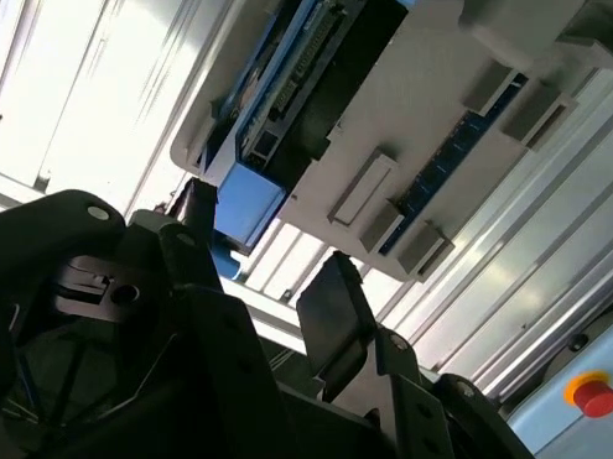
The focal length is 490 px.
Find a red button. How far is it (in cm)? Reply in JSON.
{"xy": [598, 398], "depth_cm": 37.7}
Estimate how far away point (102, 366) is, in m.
1.454
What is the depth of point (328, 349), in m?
0.135
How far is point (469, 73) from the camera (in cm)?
30.2
